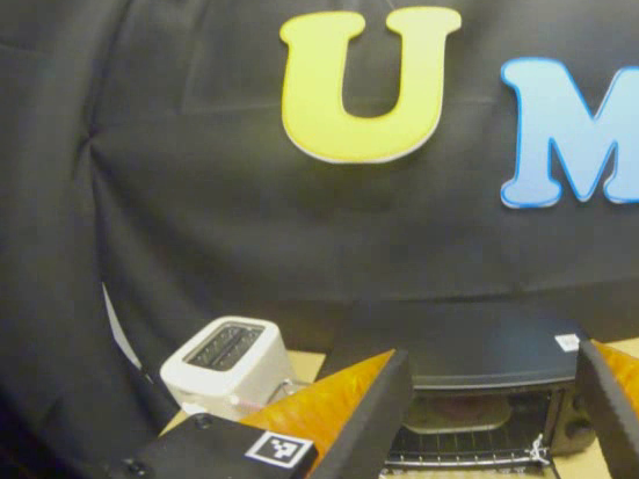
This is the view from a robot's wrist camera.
Please tell me the depth of the spot at pixel (261, 403) as seen from the camera.
(1) 0.340 metres
(2) 0.505 metres
=> 2
Give the depth of the spot at pixel (592, 64) relative to the camera.
(1) 0.474 metres
(2) 0.810 metres
=> 1
How far from the camera would you say the black electric oven at (483, 342) is?
(1) 0.784 metres
(2) 0.430 metres
(3) 1.428 metres
(4) 2.601 metres
=> 2
Is the white toaster at (227, 360) or is the spot at pixel (435, 204) the farther one from the camera?
(1) the white toaster at (227, 360)
(2) the spot at pixel (435, 204)
=> 2
